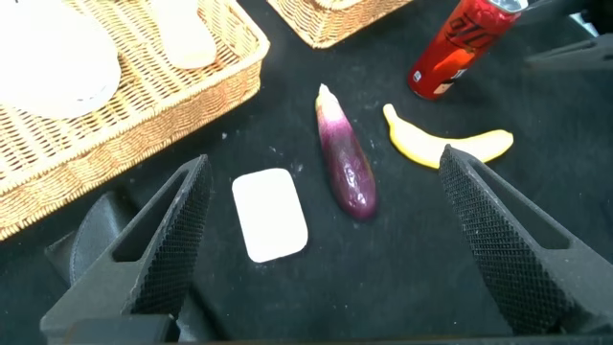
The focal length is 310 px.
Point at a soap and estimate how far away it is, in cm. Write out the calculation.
Location: (270, 213)
Opposite edges: (259, 171), (281, 257)
Size in the image = sqrt((281 - 259)^2 + (257 - 171)^2) = 89 px
Real size ≈ 8.6 cm
Depth = focal length * real size / size in the image = 310 * 8.6 / 89 = 30.0 cm
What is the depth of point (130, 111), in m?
0.320
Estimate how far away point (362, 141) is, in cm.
38.0
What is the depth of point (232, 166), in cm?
32.9
